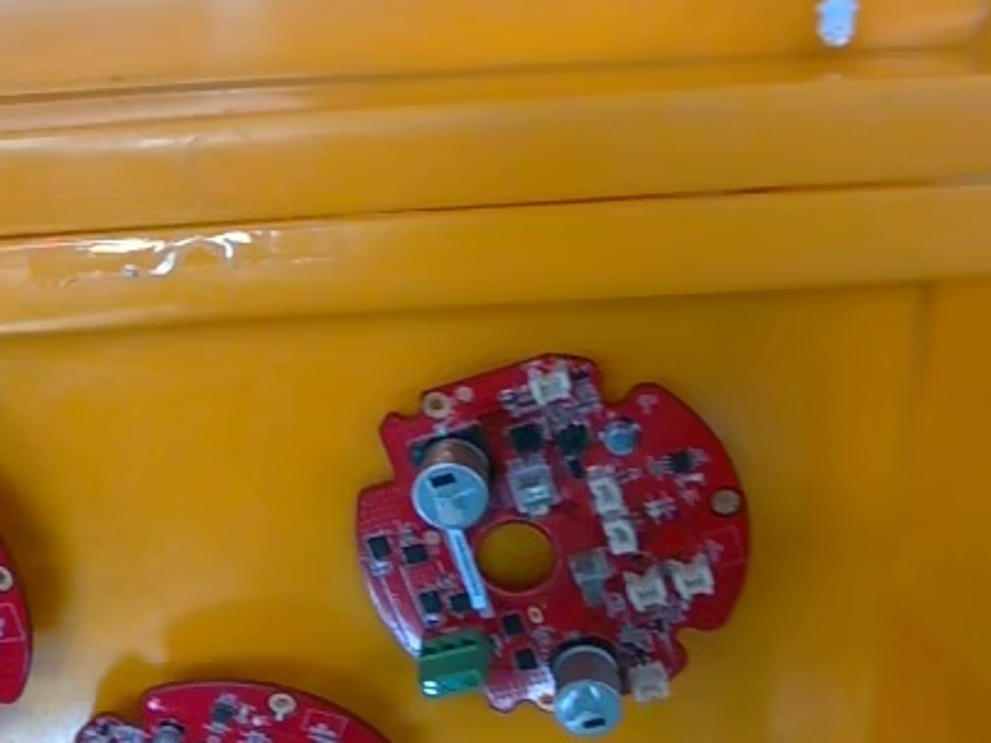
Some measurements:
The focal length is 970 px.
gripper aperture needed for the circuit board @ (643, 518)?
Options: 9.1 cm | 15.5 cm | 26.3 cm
9.1 cm
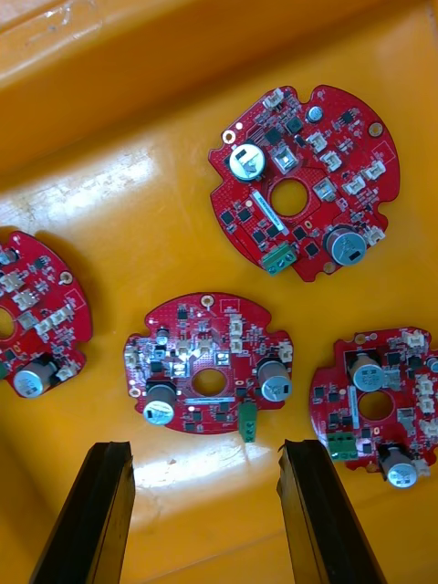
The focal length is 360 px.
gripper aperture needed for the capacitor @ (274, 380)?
1.5 cm
